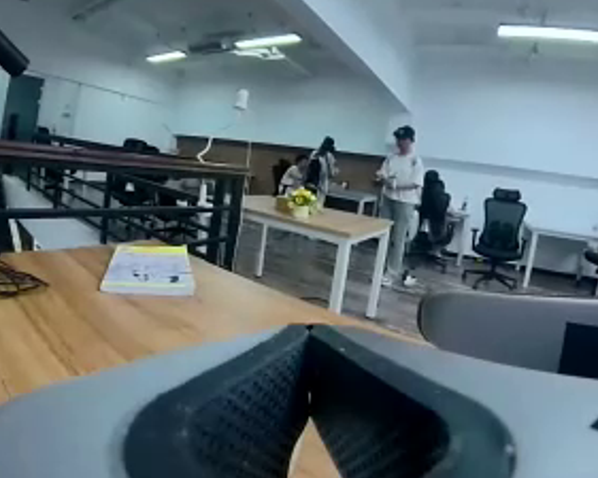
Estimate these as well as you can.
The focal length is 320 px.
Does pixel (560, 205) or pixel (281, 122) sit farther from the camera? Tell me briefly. Of pixel (560, 205) and pixel (281, 122), the one farther from the camera is pixel (281, 122).
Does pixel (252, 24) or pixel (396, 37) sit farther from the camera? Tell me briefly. Of pixel (252, 24) and pixel (396, 37), the one farther from the camera is pixel (252, 24).
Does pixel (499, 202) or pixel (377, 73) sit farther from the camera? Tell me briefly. Of pixel (499, 202) and pixel (377, 73), the one farther from the camera is pixel (499, 202).
